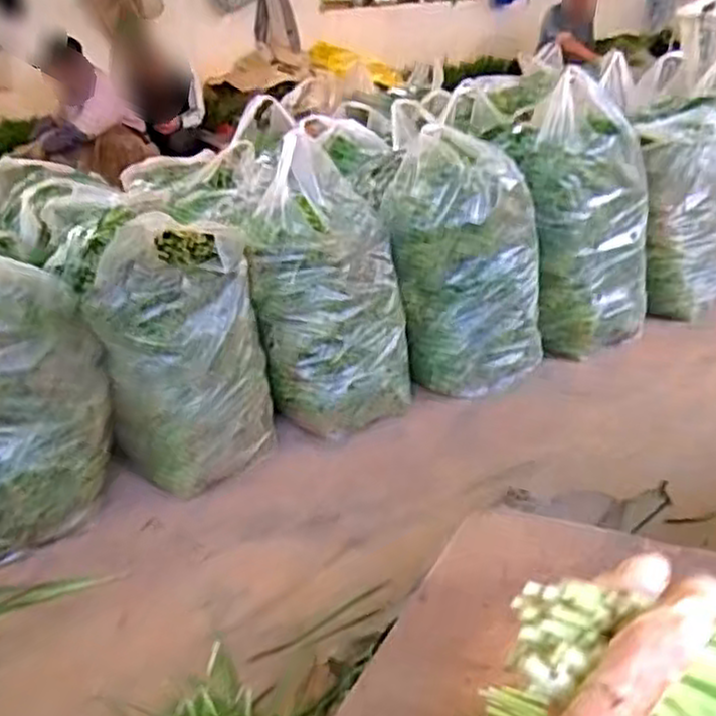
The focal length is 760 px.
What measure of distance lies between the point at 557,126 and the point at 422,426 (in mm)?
724

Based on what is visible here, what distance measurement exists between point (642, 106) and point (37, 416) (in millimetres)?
1842

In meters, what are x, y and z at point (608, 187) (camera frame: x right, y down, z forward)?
(0.564, -0.383, 1.700)

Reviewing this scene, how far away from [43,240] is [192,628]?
92.6 cm

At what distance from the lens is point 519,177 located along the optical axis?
1629mm

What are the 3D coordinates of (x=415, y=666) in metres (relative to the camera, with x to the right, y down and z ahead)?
(0.042, 0.225, 0.551)

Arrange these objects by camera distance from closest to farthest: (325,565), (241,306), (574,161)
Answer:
(325,565) → (241,306) → (574,161)

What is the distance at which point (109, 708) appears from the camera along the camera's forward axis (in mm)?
1005

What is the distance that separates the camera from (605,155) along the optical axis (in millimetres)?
1671

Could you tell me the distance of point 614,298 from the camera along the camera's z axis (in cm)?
176.4

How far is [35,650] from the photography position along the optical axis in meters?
1.136

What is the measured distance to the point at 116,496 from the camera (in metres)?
1.463

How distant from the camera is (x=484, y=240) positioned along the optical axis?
5.245ft

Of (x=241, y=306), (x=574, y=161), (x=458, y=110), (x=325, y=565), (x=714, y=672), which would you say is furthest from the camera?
(x=458, y=110)

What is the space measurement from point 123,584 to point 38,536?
7.60 inches

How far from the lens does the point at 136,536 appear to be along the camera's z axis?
1.391 meters

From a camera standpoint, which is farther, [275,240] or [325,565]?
[275,240]

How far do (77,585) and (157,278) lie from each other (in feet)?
1.779

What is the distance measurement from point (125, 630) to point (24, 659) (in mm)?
145

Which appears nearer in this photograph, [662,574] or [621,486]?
[662,574]

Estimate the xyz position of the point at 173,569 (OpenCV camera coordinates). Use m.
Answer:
(-0.317, 0.364, 1.301)

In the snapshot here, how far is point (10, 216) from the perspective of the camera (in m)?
1.873

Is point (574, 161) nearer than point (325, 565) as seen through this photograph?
No
